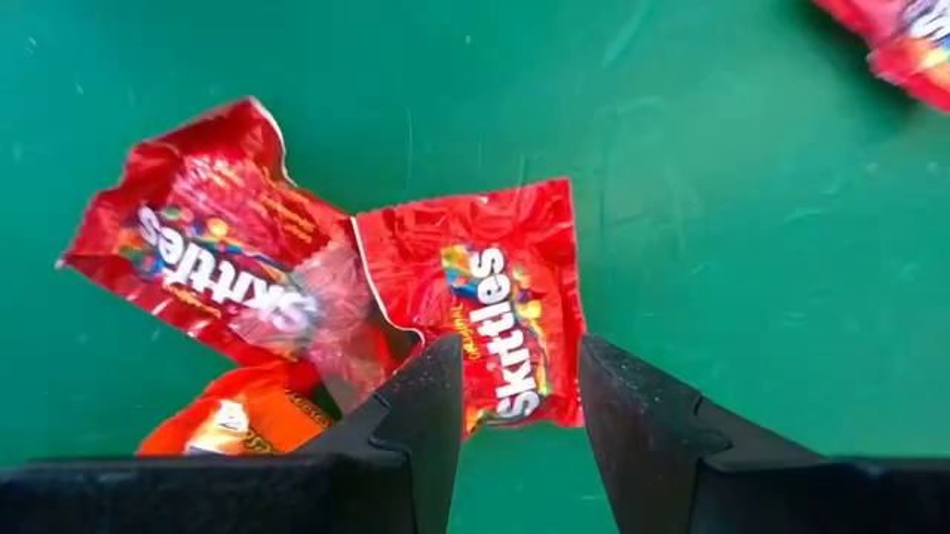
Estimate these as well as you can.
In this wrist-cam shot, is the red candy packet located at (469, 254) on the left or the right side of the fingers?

It's left for the red candy packet located at (469, 254).

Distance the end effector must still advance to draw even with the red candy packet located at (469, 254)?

Approx. 0.038 m.

